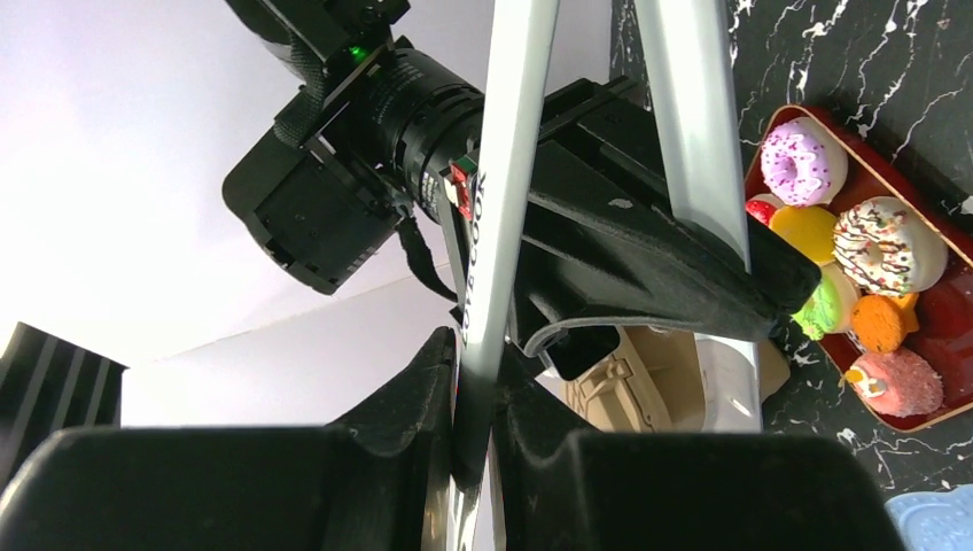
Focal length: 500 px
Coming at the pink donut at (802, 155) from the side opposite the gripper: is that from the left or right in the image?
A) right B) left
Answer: A
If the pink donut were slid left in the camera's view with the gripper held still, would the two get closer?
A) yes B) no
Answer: A
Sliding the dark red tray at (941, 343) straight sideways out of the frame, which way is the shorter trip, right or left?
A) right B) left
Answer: A
